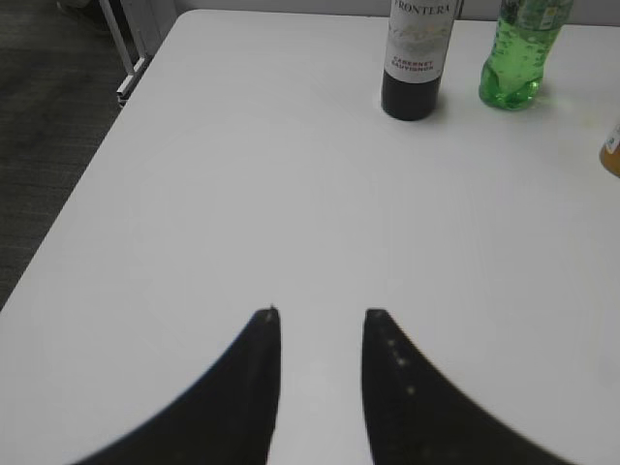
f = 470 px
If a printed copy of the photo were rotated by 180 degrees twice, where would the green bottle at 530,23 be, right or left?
Right.

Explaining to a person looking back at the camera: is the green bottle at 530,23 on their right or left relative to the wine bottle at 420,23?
Left.

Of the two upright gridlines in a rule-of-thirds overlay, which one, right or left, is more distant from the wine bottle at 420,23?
Left.

